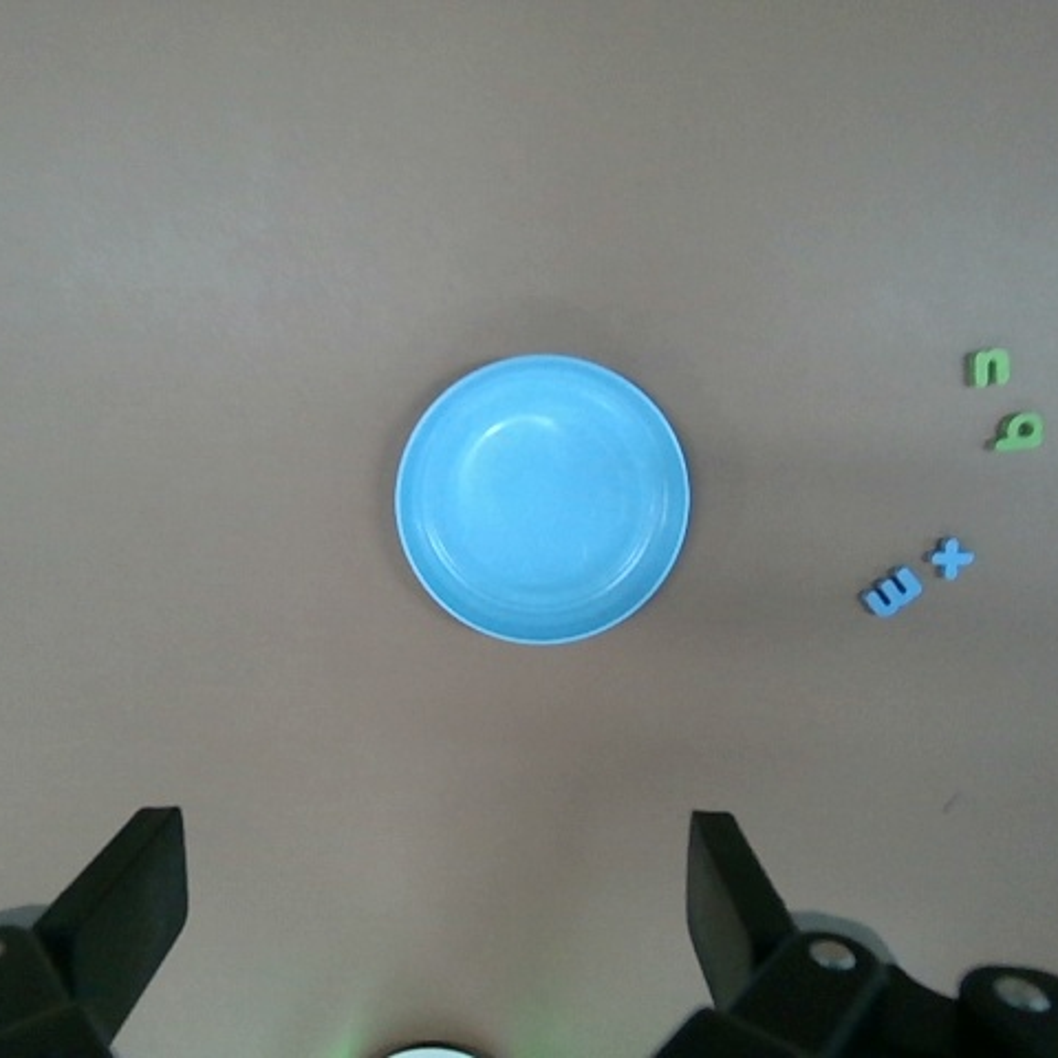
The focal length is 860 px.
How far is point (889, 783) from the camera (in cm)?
65.4
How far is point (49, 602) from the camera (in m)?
0.624
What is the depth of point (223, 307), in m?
0.579
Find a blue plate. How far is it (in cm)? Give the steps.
Position in the image: (543, 474)
Edges: (397, 499), (688, 499)
Apparent size = 688 - 397 = 291 px
Physical size ≈ 19.8 cm
Depth = focal length * physical size / apparent size = 860 * 19.8 / 291 = 58.5 cm
